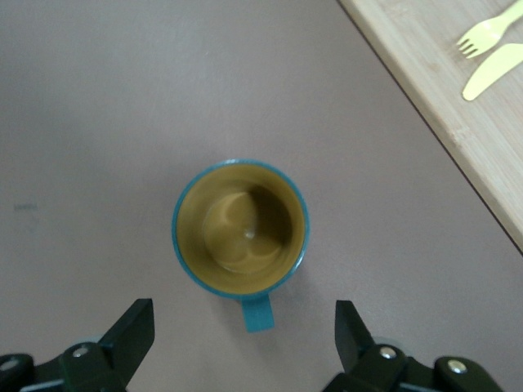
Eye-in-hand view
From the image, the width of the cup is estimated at 8 cm.
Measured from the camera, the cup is 28 cm away.
